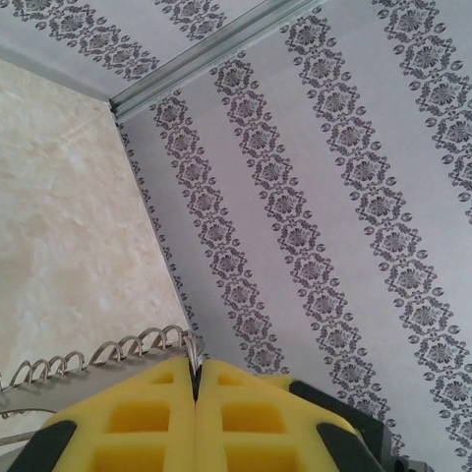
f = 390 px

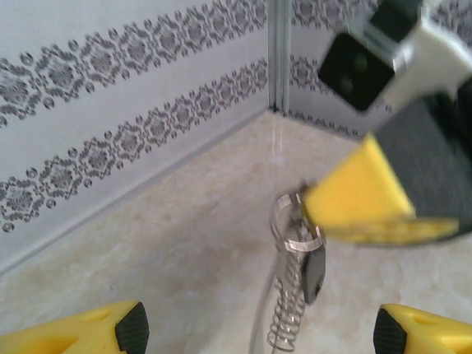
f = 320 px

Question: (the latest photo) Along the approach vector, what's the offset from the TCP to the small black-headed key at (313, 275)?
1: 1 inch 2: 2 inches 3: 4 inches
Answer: 2

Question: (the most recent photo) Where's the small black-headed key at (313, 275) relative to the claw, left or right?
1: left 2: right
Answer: 2

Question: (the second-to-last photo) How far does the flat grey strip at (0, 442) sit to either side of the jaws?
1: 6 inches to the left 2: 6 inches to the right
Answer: 1

